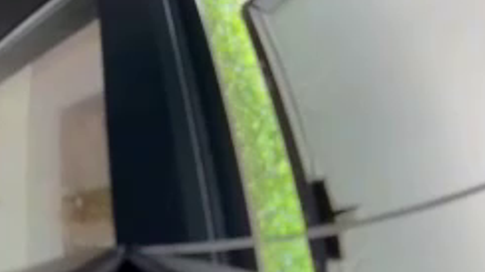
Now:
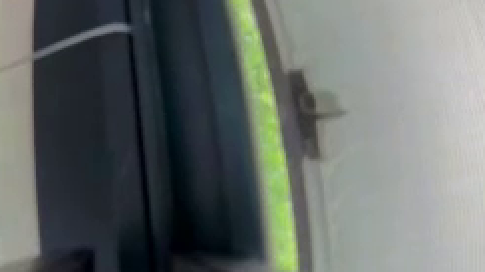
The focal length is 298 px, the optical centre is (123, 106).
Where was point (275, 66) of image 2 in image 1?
[298, 174]
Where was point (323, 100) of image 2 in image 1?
[343, 205]
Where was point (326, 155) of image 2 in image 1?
[347, 255]
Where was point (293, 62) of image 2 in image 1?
[315, 171]
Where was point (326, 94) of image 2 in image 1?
[346, 200]
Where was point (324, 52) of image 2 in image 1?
[343, 160]
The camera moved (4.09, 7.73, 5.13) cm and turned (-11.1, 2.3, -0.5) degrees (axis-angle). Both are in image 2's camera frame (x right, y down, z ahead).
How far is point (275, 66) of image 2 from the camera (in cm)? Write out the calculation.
Match in image 1: (298, 174)
Lens distortion: too large to triangulate
Depth by eye ≈ 37.4 cm
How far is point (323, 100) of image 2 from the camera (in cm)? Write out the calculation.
Match in image 1: (343, 205)
Lens distortion: too large to triangulate
Depth by eye ≈ 33.9 cm
